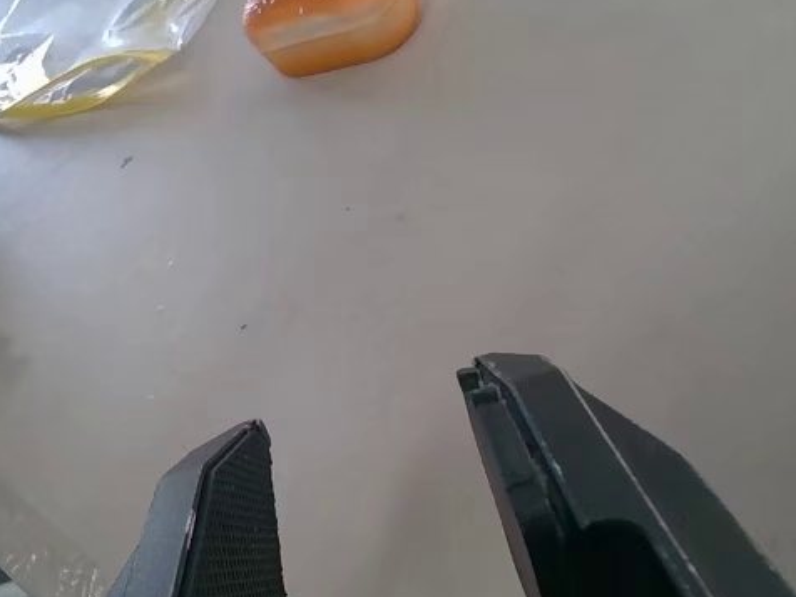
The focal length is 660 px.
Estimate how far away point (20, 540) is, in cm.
22.9
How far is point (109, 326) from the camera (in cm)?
26.6
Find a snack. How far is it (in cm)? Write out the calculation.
Position in the image: (331, 15)
Edge pixels: (243, 20), (420, 20)
Apparent size = 420 - 243 = 177 px
Real size ≈ 7.5 cm
Distance from the camera = focal length × real size / apparent size = 660 × 7.5 / 177 = 28.0 cm
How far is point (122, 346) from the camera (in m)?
0.256
